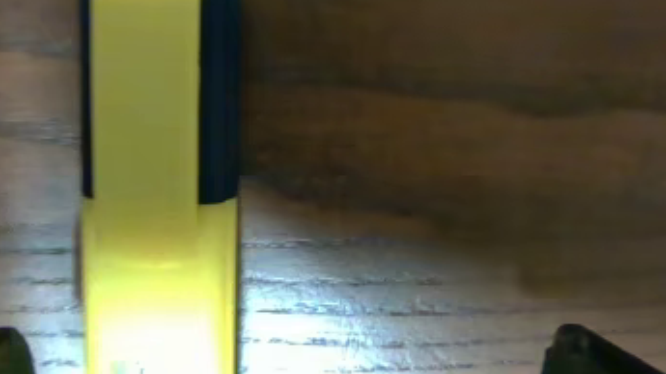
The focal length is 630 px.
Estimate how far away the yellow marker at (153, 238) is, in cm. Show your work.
Actual size ≈ 2.3 cm
Edge pixels: (82, 238), (236, 238)
Size in the image = 236 - 82 = 154 px
Distance = focal length · actual size / size in the image = 630 · 2.3 / 154 = 9.4 cm
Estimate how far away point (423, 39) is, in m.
0.102
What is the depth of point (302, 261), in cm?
11.0
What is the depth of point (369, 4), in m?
0.102
